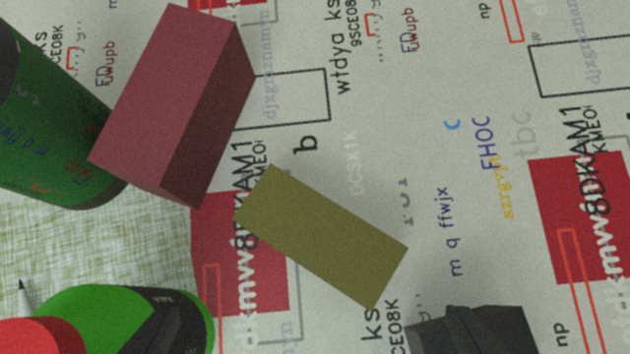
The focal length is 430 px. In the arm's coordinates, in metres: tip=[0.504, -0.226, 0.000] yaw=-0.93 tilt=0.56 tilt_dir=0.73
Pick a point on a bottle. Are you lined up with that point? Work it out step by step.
Bottle: at (105, 321)
Where the gripper would land: (323, 307)
Error right in the image ≈ -0.069 m
Error up in the image ≈ -0.002 m
Image right, in the arm's axes = (cos(yaw), sin(yaw)) = (cos(-0.93), sin(-0.93)) = (0.598, -0.802)
Image up, in the arm's axes = (-sin(yaw), cos(yaw)) = (0.802, 0.598)
Move = error right × image right + error up × image up = -0.069 × (0.598, -0.802) + (-0.002) × (0.802, 0.598) = (-0.043, 0.054) m
Target = tip + move = (0.504, -0.226) + (-0.043, 0.054) = (0.461, -0.172) m
Length of the move = √((-0.043)² + 0.054²) = 0.069 m
Lined up (within 0.02 m)? 0.069 ≥ 0.02, so no
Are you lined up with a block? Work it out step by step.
Block: at (321, 236)
Where the gripper would land: (323, 307)
Error right in the image ≈ 0.002 m
Error up in the image ≈ 0.034 m
Image right, in the arm's axes = (cos(yaw), sin(yaw)) = (cos(-0.93), sin(-0.93)) = (0.598, -0.802)
Image up, in the arm's axes = (-sin(yaw), cos(yaw)) = (0.802, 0.598)
Move = error right × image right + error up × image up = 0.002 × (0.598, -0.802) + 0.034 × (0.802, 0.598) = (0.028, 0.019) m
Target = tip + move = (0.504, -0.226) + (0.028, 0.019) = (0.532, -0.207) m
Length of the move = √(0.028² + 0.019²) = 0.034 m
Lined up (within 0.02 m)? 0.034 ≥ 0.02, so no
